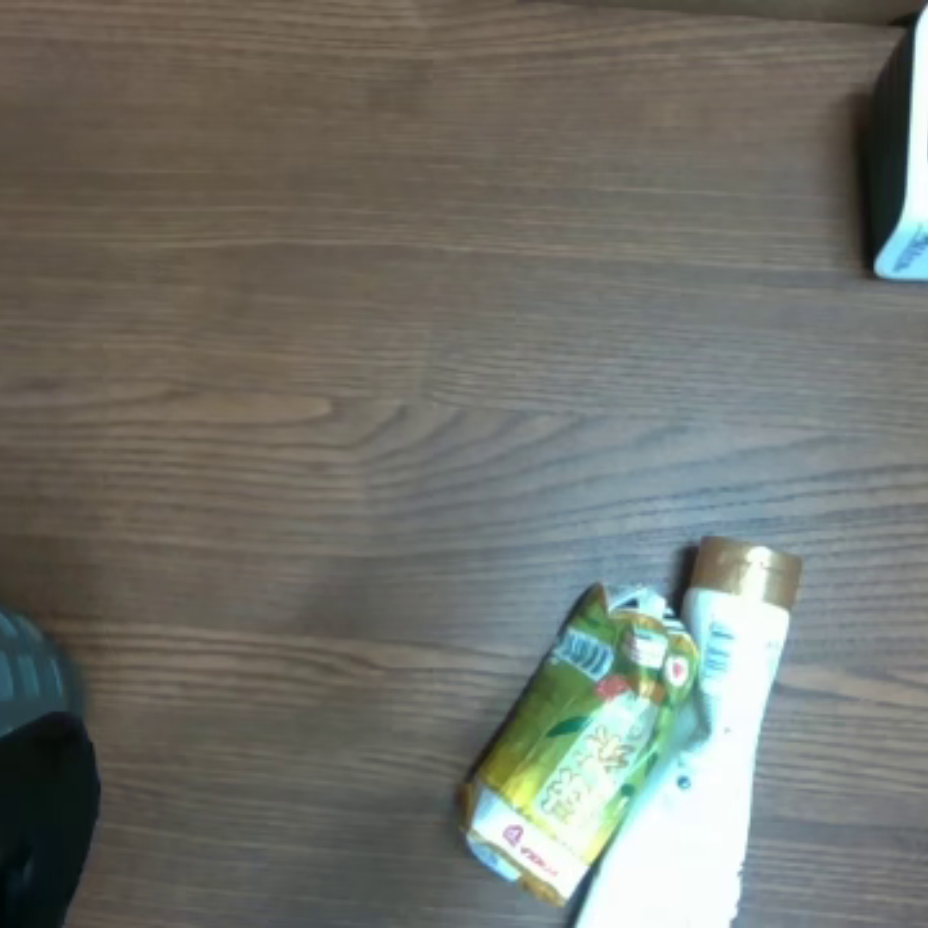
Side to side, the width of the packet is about 65 mm.
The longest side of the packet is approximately 134 mm.
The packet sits 360 mm from the camera.
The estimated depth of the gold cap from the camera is 377 mm.
